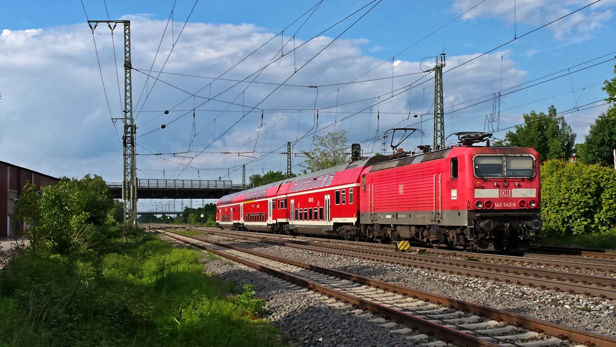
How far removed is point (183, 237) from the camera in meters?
41.6

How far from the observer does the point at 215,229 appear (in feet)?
217

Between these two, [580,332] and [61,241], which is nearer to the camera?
[580,332]

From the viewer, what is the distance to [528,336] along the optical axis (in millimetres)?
7371

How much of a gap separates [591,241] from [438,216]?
26.2ft

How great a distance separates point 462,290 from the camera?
448 inches

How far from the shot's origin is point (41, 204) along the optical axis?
55.8 feet

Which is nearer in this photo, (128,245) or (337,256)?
(337,256)

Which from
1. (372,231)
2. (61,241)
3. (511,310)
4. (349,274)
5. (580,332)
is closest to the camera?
(580,332)

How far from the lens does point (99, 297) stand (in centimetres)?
970

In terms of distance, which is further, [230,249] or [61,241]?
[230,249]

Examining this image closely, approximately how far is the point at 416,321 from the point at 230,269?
10028 millimetres

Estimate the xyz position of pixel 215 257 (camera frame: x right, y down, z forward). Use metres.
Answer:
(-3.65, 3.33, 21.36)

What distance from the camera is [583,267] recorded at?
13844 millimetres

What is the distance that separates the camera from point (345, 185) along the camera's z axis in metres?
28.2

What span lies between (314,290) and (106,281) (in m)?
5.11

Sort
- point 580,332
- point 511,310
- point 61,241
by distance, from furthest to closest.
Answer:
1. point 61,241
2. point 511,310
3. point 580,332

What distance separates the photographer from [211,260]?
2048 cm

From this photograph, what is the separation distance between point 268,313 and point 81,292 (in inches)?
132

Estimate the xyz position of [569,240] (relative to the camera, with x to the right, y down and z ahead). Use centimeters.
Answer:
(1143, 292, 2358)

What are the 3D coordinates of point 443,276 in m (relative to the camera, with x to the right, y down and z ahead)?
(3.35, 2.55, 13.31)

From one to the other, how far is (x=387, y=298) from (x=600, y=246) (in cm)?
1458

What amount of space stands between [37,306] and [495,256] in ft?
43.0
